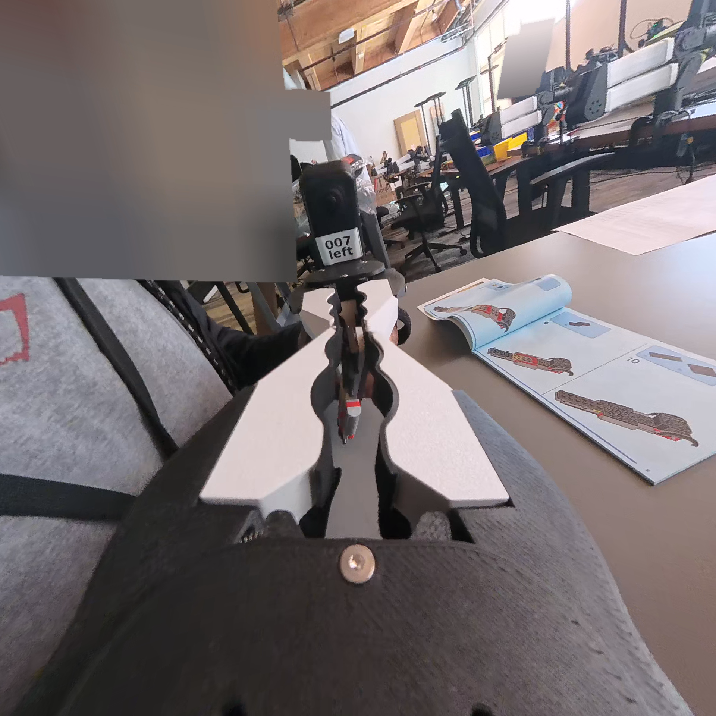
Q: what is distance between the spot at (471, 141) and the spot at (633, 531)
In cm, please. Format: JSON
A: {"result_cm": 125.1}
Q: What's the camera's distance to the spot at (335, 34)? In cm, please. Format: JSON
A: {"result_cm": 433.2}
Q: Work out how far the spot at (636, 95) is from the camera's viewpoint. In cm, please. Format: JSON
A: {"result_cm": 87.7}
